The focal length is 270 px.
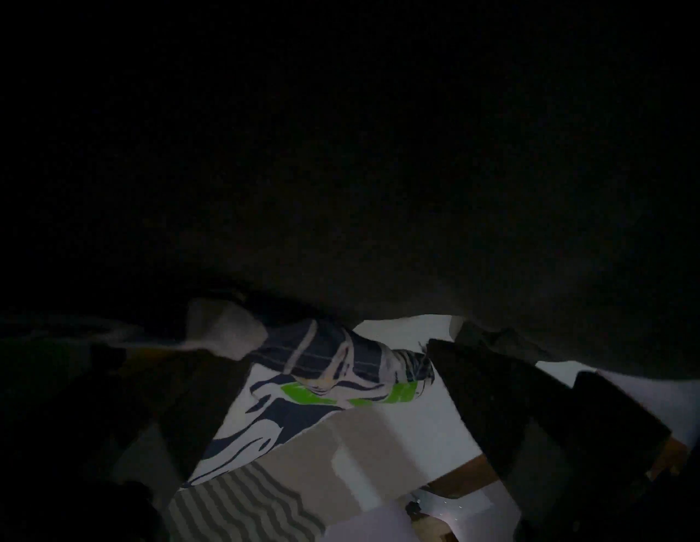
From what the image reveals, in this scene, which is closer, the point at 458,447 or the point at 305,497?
the point at 458,447

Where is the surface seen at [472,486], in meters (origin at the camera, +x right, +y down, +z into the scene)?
(0.468, 0.816, 0.836)

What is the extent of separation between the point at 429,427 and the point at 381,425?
0.329ft

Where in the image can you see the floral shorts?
[340,367]

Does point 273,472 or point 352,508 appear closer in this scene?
point 352,508

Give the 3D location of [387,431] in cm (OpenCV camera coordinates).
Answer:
(8.3, 33.6, 51.4)

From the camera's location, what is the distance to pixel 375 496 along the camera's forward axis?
48.8 centimetres

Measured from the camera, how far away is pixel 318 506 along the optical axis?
0.534 meters

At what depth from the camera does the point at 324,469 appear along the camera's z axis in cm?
55.1

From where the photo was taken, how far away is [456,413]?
0.467m

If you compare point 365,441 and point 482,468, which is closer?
point 365,441

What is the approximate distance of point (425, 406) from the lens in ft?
1.623

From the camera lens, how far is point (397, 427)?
0.508 meters

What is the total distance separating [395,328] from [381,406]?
163 millimetres

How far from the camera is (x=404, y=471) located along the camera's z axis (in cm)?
47.9

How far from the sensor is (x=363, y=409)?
0.546m

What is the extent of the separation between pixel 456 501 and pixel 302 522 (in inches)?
26.91

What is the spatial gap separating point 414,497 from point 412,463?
69.5cm
